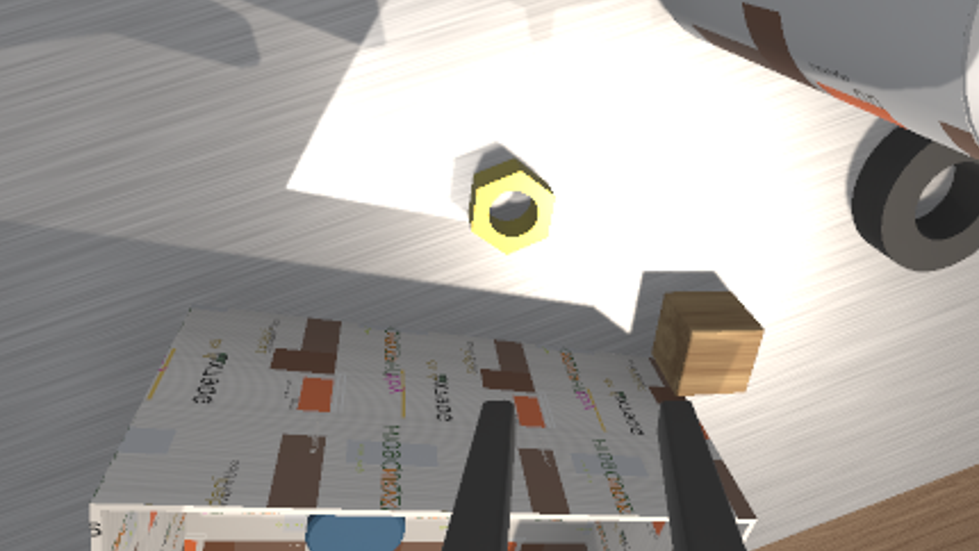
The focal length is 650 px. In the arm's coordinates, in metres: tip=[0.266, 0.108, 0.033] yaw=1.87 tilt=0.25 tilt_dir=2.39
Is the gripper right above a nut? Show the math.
Nut: pixel (520, 226)
Spot straight below the gripper: (506, 201)
Error right in the image ~ 0.003 m
Error up in the image ~ -0.007 m
Image right, in the arm's axes = (cos(yaw), sin(yaw)) = (cos(1.87), sin(1.87)) = (-0.295, 0.956)
Image up, in the arm's axes = (-sin(yaw), cos(yaw)) = (-0.956, -0.295)
Move = error right * image right + error up * image up = 0.003 * (-0.295, 0.956) + (-0.007) * (-0.956, -0.295) = (0.006, 0.005) m
Target = tip + move = (0.266, 0.108) + (0.006, 0.005) = (0.272, 0.113) m
Length of the move = sqrt(0.006**2 + 0.005**2) = 0.008 m
Lined up (within 0.02 m)? 0.008 < 0.02, so yes
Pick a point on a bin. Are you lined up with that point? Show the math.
Bin: pixel (379, 454)
Spot straight below the gripper: (506, 201)
Error right in the image ~ -0.046 m
Error up in the image ~ -0.045 m
Image right, in the arm's axes = (cos(yaw), sin(yaw)) = (cos(1.87), sin(1.87)) = (-0.295, 0.956)
Image up, in the arm's axes = (-sin(yaw), cos(yaw)) = (-0.956, -0.295)
Move = error right * image right + error up * image up = -0.046 * (-0.295, 0.956) + (-0.045) * (-0.956, -0.295) = (0.057, -0.031) m
Target = tip + move = (0.266, 0.108) + (0.057, -0.031) = (0.323, 0.077) m
Length of the move = sqrt(0.057**2 + (-0.031)**2) = 0.065 m
Lined up (within 0.02 m)? 0.065 >= 0.02, so no
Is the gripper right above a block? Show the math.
Block: pixel (706, 342)
Spot straight below the gripper: (506, 201)
Error right in the image ~ 0.068 m
Error up in the image ~ -0.049 m
Image right, in the arm's axes = (cos(yaw), sin(yaw)) = (cos(1.87), sin(1.87)) = (-0.295, 0.956)
Image up, in the arm's axes = (-sin(yaw), cos(yaw)) = (-0.956, -0.295)
Move = error right * image right + error up * image up = 0.068 * (-0.295, 0.956) + (-0.049) * (-0.956, -0.295) = (0.027, 0.079) m
Target = tip + move = (0.266, 0.108) + (0.027, 0.079) = (0.293, 0.187) m
Length of the move = sqrt(0.027**2 + 0.079**2) = 0.083 m
Lined up (within 0.02 m)? 0.083 >= 0.02, so no
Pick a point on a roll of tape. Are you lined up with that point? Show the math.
Roll of tape: pixel (948, 221)
Spot straight below the gripper: (506, 201)
Error right in the image ~ 0.176 m
Error up in the image ~ -0.020 m
Image right, in the arm's axes = (cos(yaw), sin(yaw)) = (cos(1.87), sin(1.87)) = (-0.295, 0.956)
Image up, in the arm's axes = (-sin(yaw), cos(yaw)) = (-0.956, -0.295)
Move = error right * image right + error up * image up = 0.176 * (-0.295, 0.956) + (-0.020) * (-0.956, -0.295) = (-0.033, 0.174) m
Target = tip + move = (0.266, 0.108) + (-0.033, 0.174) = (0.233, 0.282) m
Length of the move = sqrt((-0.033)**2 + 0.174**2) = 0.177 m
Lined up (within 0.02 m)? 0.177 >= 0.02, so no
